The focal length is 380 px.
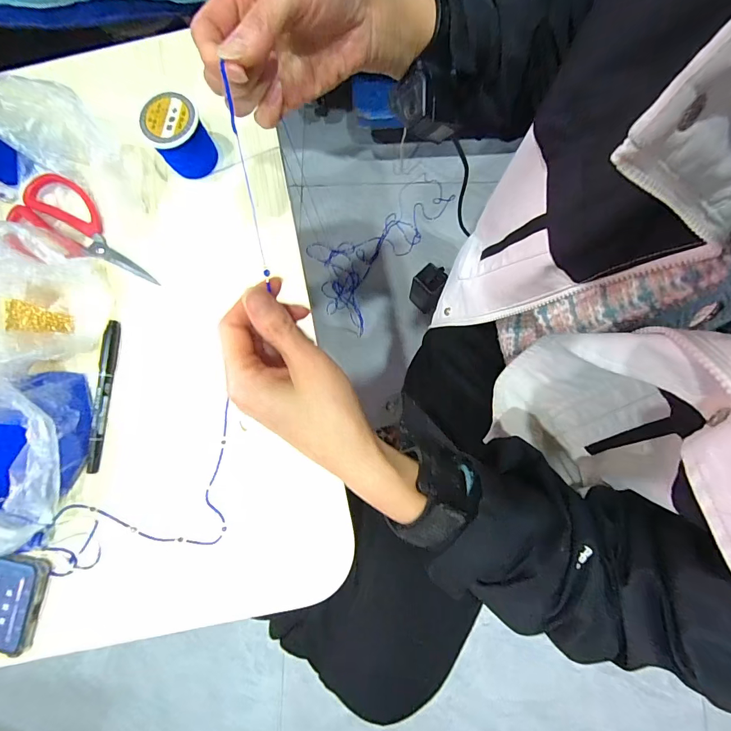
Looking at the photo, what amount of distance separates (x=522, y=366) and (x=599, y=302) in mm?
73

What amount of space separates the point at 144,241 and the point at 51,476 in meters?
0.230

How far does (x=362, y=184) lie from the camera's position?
2.997ft

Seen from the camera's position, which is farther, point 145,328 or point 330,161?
point 330,161

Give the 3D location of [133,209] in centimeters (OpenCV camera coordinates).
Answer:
(-23.4, -15.8, 38.5)

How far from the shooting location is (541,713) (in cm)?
74.8

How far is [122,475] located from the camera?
0.344 m

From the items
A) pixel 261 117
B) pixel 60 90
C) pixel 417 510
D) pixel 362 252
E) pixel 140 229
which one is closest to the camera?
pixel 417 510

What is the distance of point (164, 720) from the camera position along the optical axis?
29.17 inches

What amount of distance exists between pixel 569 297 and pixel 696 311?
82 millimetres

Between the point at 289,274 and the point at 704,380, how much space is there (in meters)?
0.325

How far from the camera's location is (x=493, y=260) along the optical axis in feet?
1.150

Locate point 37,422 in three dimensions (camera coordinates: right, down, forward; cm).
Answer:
(-25.6, 4.5, 29.8)

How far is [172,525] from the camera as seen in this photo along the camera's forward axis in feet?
1.106

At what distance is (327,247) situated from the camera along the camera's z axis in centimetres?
89.8

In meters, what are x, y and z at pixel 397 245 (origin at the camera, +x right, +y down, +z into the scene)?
(0.076, -0.281, 0.893)

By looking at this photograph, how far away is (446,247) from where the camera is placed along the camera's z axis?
0.875 m

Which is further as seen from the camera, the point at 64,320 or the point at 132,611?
the point at 64,320

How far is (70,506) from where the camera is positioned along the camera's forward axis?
342mm

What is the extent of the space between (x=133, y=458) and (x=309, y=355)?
243mm

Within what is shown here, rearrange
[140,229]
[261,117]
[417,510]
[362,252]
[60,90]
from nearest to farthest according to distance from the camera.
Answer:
[417,510], [261,117], [60,90], [140,229], [362,252]

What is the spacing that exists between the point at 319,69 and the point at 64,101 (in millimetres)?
225

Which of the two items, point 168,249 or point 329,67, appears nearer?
point 329,67
